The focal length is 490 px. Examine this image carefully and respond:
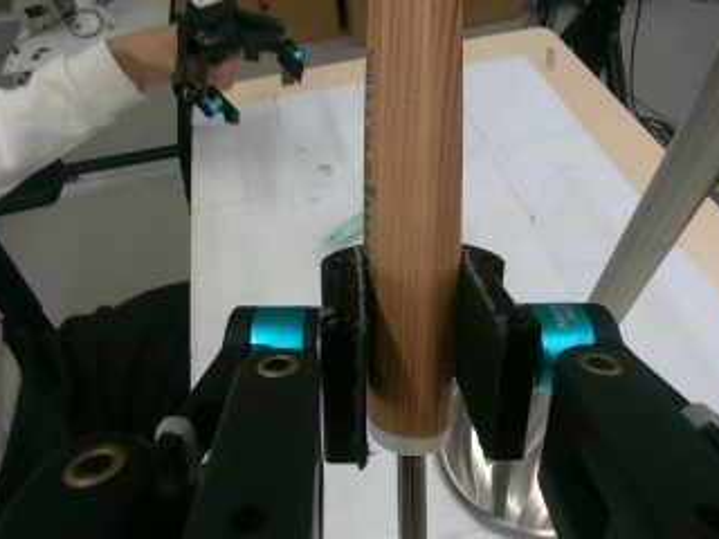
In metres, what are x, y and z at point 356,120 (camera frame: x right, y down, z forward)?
(-0.005, -0.203, 0.663)

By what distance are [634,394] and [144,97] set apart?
2.068ft

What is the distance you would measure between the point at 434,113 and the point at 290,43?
1.690ft

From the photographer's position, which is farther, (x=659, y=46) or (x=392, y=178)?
(x=659, y=46)

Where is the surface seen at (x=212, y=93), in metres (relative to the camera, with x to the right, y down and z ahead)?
(-0.152, -0.182, 0.502)

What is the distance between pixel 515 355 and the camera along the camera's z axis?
0.241 feet

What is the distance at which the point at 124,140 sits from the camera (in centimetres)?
169.8

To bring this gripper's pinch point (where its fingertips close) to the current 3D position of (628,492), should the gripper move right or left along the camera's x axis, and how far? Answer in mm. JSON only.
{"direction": "right", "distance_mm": 19}

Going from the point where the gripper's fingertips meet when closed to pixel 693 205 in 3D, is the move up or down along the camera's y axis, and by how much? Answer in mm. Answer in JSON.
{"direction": "up", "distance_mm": 29}

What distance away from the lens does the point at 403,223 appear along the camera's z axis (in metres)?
0.09

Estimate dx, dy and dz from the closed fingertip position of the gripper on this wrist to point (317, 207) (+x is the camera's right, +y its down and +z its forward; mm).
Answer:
(-57, -78, 456)

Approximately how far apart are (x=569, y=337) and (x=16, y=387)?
63.2 centimetres

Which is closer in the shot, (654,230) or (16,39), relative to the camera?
(654,230)

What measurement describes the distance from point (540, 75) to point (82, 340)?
2.372ft

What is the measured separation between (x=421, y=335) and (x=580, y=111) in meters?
0.68

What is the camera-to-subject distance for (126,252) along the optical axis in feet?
4.57

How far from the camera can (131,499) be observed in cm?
4.8

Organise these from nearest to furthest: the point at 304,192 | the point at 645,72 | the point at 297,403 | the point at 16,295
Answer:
the point at 297,403 → the point at 304,192 → the point at 16,295 → the point at 645,72

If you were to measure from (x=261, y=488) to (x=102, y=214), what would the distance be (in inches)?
65.08

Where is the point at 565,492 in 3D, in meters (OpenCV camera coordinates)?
(0.028, 0.031, 0.067)

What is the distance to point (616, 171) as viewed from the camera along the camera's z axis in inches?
22.45

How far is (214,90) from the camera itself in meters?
0.51

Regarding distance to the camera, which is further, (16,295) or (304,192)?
(16,295)

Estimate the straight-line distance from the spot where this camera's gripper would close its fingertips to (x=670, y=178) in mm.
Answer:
120

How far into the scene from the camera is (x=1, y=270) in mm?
676

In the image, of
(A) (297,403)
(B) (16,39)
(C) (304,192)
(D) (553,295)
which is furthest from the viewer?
(B) (16,39)

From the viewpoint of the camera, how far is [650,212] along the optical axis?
0.18m
